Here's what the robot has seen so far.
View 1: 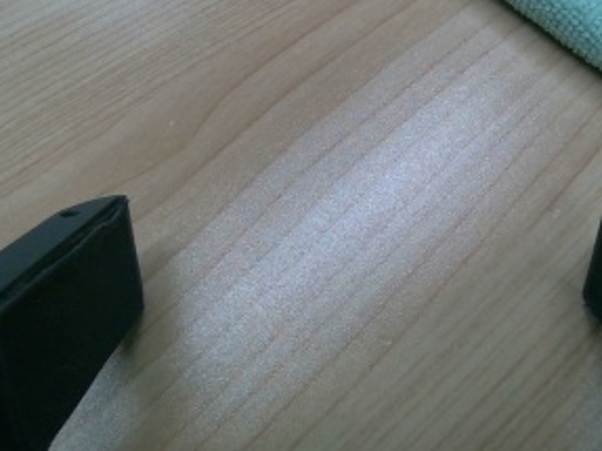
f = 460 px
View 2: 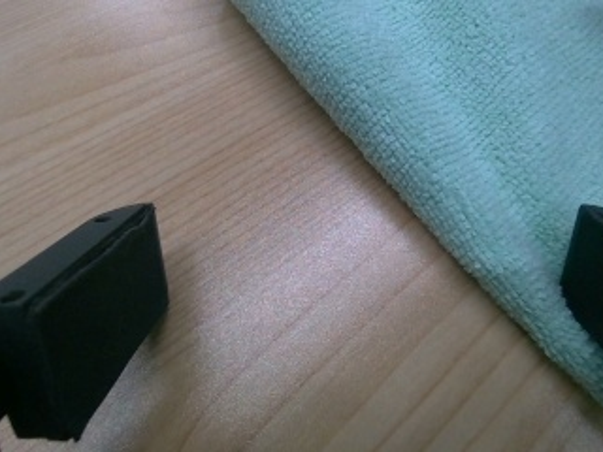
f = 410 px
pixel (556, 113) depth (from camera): 0.100 meters
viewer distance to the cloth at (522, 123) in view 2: 0.099 meters
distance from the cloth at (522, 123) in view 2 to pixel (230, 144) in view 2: 0.077 meters
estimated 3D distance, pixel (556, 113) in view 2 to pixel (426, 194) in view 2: 0.045 meters
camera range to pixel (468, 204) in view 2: 0.088 meters
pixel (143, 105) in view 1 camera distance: 0.118 meters
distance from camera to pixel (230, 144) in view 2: 0.115 meters
